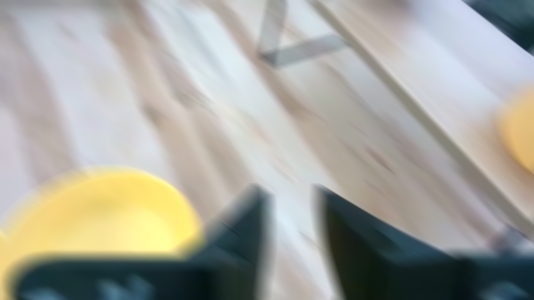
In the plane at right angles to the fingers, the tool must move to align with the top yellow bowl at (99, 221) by 0.144 m to the left and 0.071 m down.
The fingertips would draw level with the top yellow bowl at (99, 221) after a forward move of 0.084 m.
